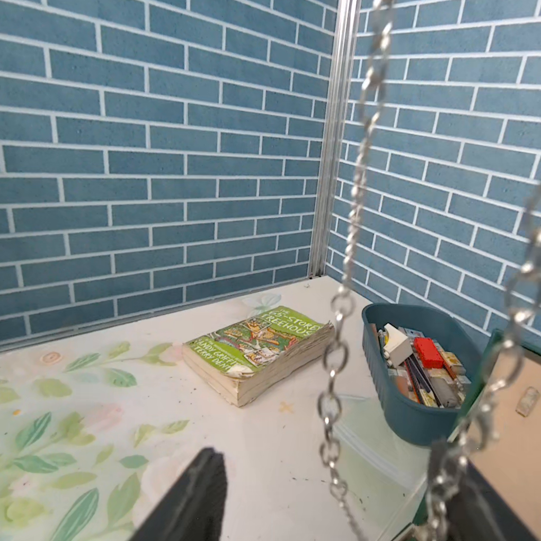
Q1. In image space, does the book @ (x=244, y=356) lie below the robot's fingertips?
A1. No.

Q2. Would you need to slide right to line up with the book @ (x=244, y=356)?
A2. No.

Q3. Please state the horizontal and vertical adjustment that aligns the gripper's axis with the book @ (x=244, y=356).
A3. Left by 10.6 cm and down by 25.5 cm.

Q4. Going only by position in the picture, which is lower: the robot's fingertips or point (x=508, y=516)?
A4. Point (x=508, y=516).

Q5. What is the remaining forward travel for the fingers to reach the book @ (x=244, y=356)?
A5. 32.5 cm.

